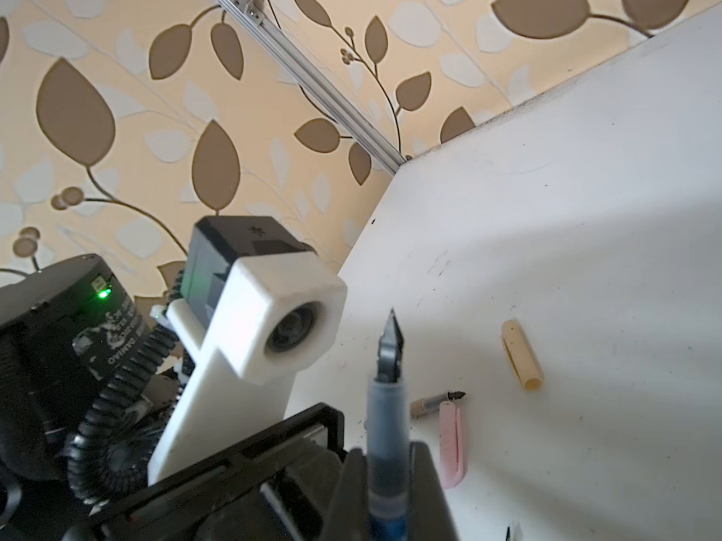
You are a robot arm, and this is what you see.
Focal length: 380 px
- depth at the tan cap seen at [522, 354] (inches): 11
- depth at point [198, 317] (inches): 5
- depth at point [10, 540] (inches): 6
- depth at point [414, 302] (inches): 18
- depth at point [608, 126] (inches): 14
